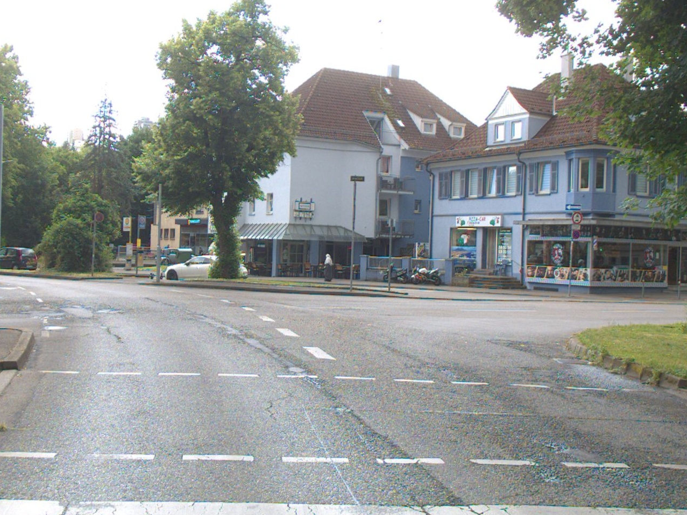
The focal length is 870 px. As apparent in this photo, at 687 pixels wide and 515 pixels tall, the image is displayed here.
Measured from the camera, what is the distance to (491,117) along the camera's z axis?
5131 centimetres

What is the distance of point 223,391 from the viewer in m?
9.11

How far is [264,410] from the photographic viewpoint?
803 cm

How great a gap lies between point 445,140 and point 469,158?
39.7 feet

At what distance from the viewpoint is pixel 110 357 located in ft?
37.6

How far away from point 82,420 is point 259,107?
27.1 m

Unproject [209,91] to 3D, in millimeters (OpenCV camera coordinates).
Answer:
(-5184, -6111, 33163)

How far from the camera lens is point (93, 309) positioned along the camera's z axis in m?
20.2

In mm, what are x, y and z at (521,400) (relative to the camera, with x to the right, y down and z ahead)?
(1898, 1457, 9488)

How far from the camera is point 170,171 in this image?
121 feet

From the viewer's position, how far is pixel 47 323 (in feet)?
54.3

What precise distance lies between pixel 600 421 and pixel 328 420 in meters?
2.65

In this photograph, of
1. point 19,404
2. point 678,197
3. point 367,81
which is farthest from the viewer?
point 367,81

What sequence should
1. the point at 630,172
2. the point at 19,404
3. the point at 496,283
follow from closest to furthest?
the point at 19,404 → the point at 630,172 → the point at 496,283

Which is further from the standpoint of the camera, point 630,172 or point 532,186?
point 532,186

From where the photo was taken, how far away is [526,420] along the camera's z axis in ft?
27.0

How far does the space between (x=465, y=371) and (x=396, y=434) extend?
172 inches

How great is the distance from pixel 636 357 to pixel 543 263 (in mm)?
37357

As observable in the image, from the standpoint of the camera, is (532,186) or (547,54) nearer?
(547,54)

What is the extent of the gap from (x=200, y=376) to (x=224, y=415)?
7.29ft

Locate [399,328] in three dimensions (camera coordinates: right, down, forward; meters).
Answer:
(1.14, 1.39, 17.94)

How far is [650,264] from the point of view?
152 feet

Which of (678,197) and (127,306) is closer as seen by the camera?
(678,197)
